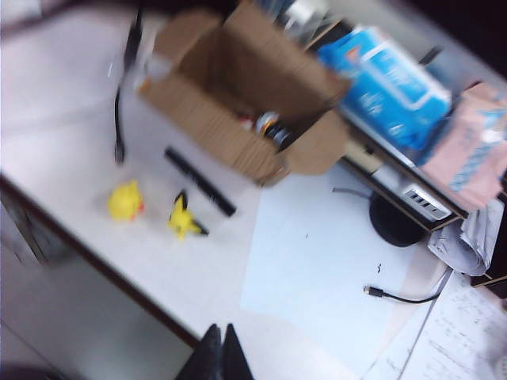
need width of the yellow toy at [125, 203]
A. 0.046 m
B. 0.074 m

A.

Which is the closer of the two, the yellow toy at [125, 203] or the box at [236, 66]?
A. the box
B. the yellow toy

B.

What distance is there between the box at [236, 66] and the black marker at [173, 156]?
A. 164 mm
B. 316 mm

A.

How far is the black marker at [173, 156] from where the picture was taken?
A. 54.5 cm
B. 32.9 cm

A.

